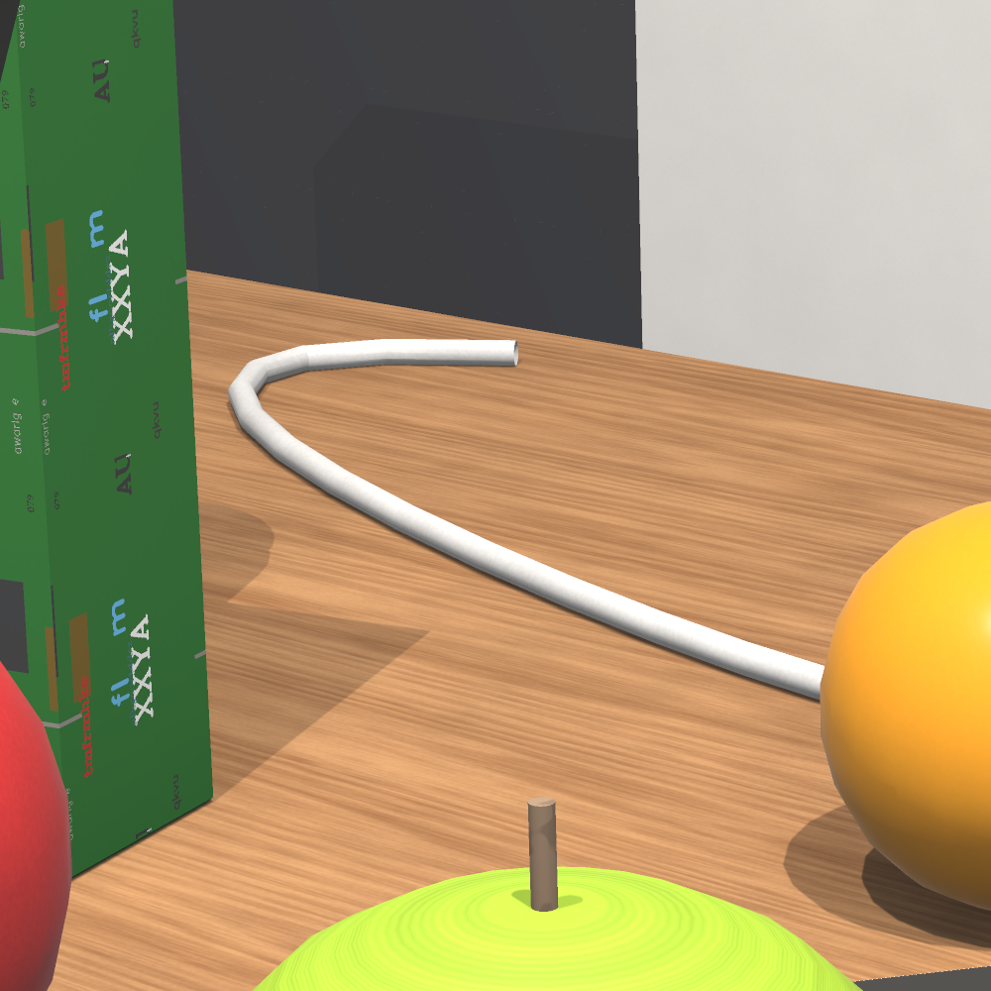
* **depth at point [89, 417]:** 0.581 meters
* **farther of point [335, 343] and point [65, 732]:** point [335, 343]
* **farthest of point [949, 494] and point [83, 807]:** point [949, 494]
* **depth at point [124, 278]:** 0.585 meters
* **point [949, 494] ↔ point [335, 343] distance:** 0.167 meters
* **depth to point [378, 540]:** 0.757 meters
